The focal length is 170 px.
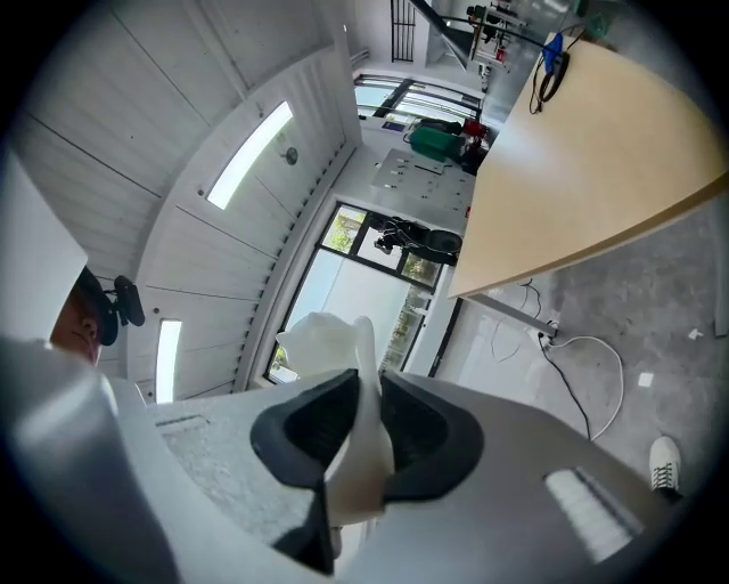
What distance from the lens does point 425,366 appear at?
2336 millimetres

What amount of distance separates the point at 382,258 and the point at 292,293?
5.476 feet

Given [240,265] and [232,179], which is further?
[240,265]

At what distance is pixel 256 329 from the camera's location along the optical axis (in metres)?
2.453

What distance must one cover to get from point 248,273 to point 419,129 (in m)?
3.716

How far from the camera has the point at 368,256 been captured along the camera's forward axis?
2881 mm

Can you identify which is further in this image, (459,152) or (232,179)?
(459,152)

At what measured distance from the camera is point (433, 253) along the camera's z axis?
2.260 m

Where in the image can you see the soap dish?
(333, 342)

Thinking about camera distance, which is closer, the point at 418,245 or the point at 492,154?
the point at 492,154

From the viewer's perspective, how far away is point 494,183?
699 mm

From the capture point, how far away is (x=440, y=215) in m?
2.247

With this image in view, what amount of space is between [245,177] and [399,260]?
95.82 inches

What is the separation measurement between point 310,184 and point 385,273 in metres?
1.963

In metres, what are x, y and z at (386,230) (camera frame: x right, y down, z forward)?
(0.245, -0.713, 2.223)

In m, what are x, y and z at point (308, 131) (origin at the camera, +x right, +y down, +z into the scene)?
(-0.855, -2.169, 1.891)

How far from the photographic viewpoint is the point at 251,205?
170.9 cm

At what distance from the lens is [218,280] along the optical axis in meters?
1.643
